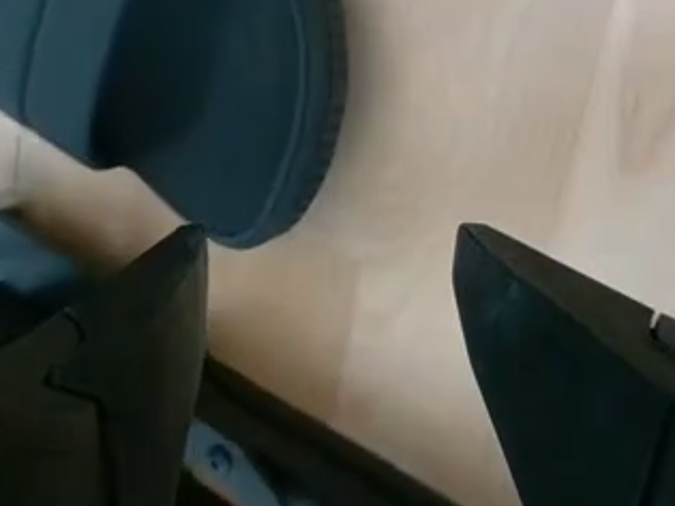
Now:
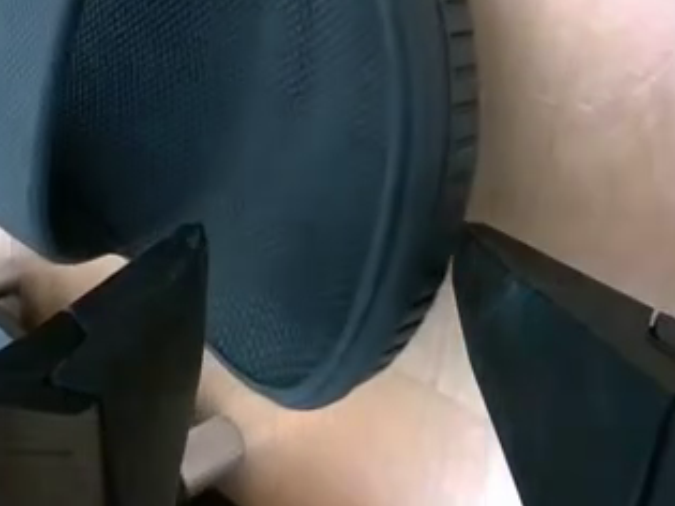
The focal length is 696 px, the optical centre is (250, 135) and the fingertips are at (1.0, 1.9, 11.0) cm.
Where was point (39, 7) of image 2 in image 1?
[99, 16]
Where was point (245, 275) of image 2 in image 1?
[213, 174]
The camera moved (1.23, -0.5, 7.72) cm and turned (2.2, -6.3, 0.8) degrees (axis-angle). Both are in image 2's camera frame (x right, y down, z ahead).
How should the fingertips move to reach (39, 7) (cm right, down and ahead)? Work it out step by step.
Match in image 1: (99, 16)
Lens distortion: small
Without the rotation = (99, 16) rotated by (-2.2, 6.3, -0.8) degrees = (177, 47)
Parallax in x = 177 - 39 = 138 px
Pixels from centre = 177 - 250 = -73 px
Depth = (focal length · move right - pixels from centre · move ahead) / parallax = (696 · 1.23 - (-73) · 7.72) / 138 = (856.08 - (-563.56)) / 138 = 1419.64 / 138 = 10.3 cm
Right of the camera = (x - centre x) · depth / focal length = (39 - 250) · 10.3 / 696 = -3.1 cm
Down from the camera = (y - centre y) · depth / focal length = (7 - 135) · 10.3 / 696 = -1.9 cm
Offset = (right, down, depth) - fingertips = (-3.1, -1.9, 10.3) - (1.0, 1.9, 11.0) = (-4.1, -3.8, -0.7) cm
Would the fingertips close on that exact spot? no
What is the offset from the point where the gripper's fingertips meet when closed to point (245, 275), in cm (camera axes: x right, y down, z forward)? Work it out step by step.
Match in image 1: (213, 174)
Lens distortion: small
Without the rotation = (213, 174) rotated by (-2.2, 6.3, -0.8) degrees = (290, 201)
Parallax in y = 201 - 275 = -74 px
Pixels from centre = 201 - 135 = 66 px
Depth = (focal length · move down - pixels from centre · move ahead) / parallax = (696 · (-0.5) - 66 · 7.72) / (-74) = (-348 - 509.52) / (-74) = -857.52 / (-74) = 11.6 cm
Right of the camera = (x - centre x) · depth / focal length = (245 - 250) · 11.6 / 696 = -0.1 cm
Down from the camera = (y - centre y) · depth / focal length = (275 - 135) · 11.6 / 696 = 2.3 cm
Offset = (right, down, depth) - fingertips = (-0.1, 2.3, 11.6) - (1.0, 1.9, 11.0) = (-1.1, 0.4, 0.6) cm
Would the fingertips close on that exact spot? yes
